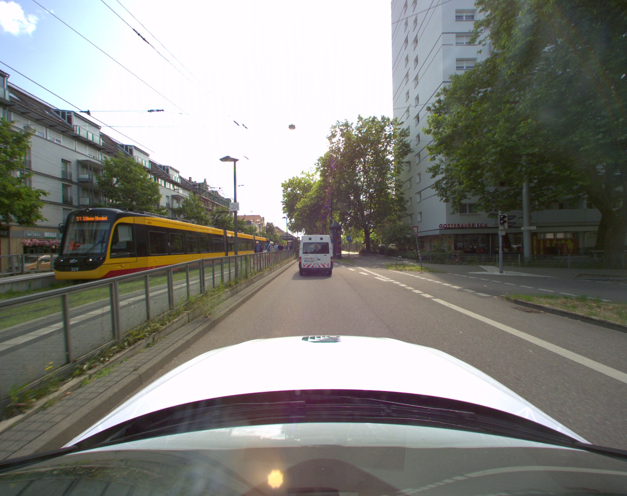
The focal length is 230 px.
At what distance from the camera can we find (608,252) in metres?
15.9

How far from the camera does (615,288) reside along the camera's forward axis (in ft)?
27.3

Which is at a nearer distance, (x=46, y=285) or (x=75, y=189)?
(x=46, y=285)

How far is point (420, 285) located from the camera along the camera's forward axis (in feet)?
32.0

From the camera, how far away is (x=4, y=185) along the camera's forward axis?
1538cm

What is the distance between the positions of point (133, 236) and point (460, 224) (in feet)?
91.0

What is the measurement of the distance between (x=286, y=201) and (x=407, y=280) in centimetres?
3953

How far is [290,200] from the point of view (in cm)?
4812

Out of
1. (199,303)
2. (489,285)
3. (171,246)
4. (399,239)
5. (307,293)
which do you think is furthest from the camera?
(399,239)

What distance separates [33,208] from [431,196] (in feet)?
125

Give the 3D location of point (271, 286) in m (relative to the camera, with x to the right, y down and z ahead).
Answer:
(-1.94, 1.64, 9.71)

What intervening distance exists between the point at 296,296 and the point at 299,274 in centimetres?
631

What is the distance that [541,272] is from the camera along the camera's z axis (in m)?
13.1

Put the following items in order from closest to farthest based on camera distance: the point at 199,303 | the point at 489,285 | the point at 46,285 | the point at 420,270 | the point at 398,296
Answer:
1. the point at 199,303
2. the point at 398,296
3. the point at 489,285
4. the point at 46,285
5. the point at 420,270

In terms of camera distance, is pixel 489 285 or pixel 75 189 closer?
pixel 489 285

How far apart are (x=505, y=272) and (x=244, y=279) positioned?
1443 cm

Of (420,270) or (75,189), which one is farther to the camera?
(75,189)

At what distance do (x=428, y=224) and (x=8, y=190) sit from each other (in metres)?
38.5

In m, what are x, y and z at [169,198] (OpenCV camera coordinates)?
(-29.24, -9.40, 46.18)

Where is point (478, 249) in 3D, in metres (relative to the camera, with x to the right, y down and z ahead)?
(18.53, 0.37, 27.07)

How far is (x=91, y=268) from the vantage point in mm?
9844

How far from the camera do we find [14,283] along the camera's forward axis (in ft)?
29.0

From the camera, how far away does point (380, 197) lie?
1302 inches
